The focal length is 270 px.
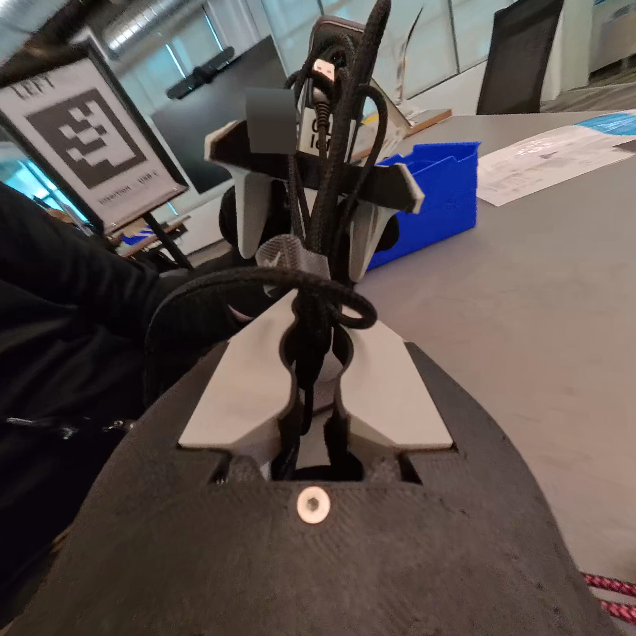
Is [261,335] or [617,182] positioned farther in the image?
[617,182]

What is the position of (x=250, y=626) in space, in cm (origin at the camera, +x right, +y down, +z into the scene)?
(-0.9, 4.2, 3.8)

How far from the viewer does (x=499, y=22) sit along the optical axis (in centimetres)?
122.2

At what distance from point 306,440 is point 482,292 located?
216 mm

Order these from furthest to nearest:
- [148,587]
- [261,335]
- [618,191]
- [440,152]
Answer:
[440,152]
[618,191]
[261,335]
[148,587]

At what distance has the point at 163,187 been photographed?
2.323 feet

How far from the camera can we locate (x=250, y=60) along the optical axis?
2878mm

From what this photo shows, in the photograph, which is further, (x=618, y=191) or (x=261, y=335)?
(x=618, y=191)

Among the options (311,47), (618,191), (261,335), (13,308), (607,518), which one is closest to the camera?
(261,335)

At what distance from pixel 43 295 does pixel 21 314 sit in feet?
0.159

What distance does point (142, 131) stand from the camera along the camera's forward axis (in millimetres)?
652

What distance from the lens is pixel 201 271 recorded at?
0.444 meters

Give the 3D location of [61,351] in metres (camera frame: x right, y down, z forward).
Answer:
(-0.269, 0.036, 0.287)

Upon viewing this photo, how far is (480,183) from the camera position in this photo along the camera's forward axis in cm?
49.4

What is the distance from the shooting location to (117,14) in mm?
3317

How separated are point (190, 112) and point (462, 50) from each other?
3.736 metres

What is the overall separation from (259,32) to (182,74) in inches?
51.41

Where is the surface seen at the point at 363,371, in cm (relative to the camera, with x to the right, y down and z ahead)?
(1.4, 1.6, 8.3)

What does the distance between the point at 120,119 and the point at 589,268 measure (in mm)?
890

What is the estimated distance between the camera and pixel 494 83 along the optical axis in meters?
1.285

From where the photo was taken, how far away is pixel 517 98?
113.8 cm

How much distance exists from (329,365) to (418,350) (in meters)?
0.193

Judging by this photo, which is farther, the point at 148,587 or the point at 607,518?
the point at 607,518
